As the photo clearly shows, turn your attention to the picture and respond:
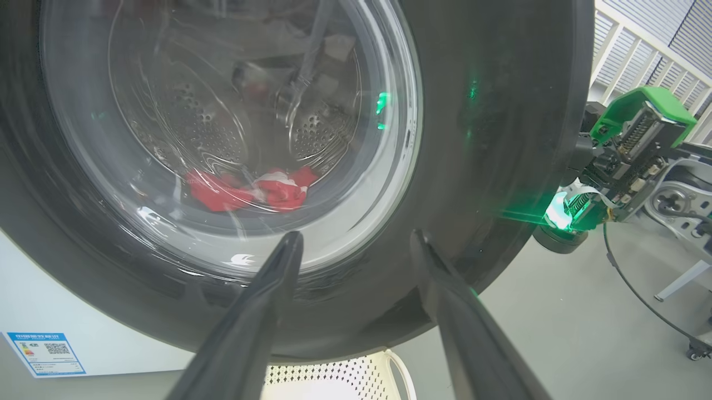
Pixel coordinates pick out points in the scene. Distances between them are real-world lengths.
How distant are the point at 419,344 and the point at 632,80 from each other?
1.776 metres

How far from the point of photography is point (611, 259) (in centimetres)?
127.0

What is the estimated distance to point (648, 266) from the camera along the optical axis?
1.283 meters

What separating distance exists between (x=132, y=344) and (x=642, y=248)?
2.213m

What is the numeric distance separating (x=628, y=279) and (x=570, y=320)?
590 millimetres

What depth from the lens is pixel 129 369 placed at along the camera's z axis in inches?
16.54

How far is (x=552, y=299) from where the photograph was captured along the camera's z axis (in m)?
0.925

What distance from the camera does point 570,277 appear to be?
107.2cm

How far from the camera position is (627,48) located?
47.40 inches

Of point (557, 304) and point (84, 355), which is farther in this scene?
point (557, 304)

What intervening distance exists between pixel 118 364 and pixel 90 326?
0.096 meters

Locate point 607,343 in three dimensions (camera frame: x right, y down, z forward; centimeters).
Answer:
(77.2, 39.7, 79.4)

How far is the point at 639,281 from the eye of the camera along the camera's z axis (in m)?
1.148

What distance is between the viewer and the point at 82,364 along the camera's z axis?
38.9 centimetres

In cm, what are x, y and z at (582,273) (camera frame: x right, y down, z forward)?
(95.4, 25.1, 111.4)

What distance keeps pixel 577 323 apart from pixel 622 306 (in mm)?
322

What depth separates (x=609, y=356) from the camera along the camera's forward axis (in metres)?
0.748

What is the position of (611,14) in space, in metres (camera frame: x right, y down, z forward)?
(1.104, -0.870, 1.088)

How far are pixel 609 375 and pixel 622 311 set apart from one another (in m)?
0.393
